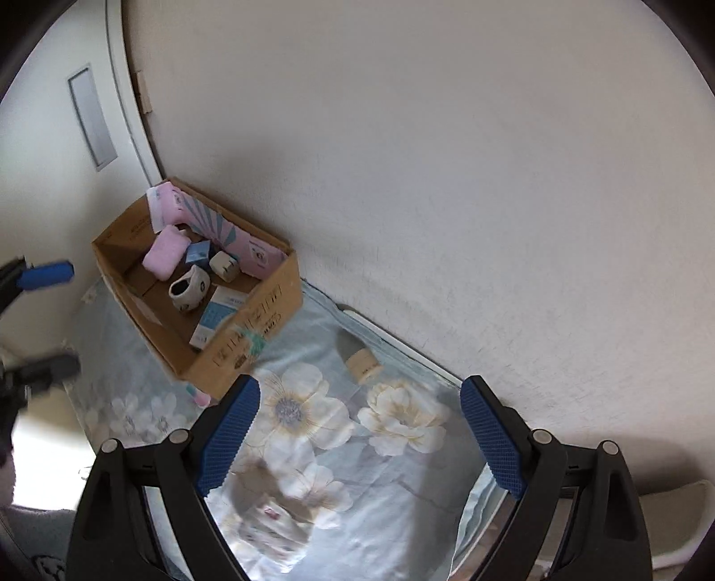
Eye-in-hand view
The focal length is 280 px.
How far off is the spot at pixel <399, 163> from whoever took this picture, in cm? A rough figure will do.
about 15 centimeters
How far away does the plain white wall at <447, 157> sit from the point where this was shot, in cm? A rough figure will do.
about 13 centimeters
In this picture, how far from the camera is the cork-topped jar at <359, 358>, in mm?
about 290 millimeters
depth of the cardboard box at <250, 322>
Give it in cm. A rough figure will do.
about 26 centimeters
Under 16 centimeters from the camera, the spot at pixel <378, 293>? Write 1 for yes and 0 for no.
0
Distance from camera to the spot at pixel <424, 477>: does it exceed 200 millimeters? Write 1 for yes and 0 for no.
1
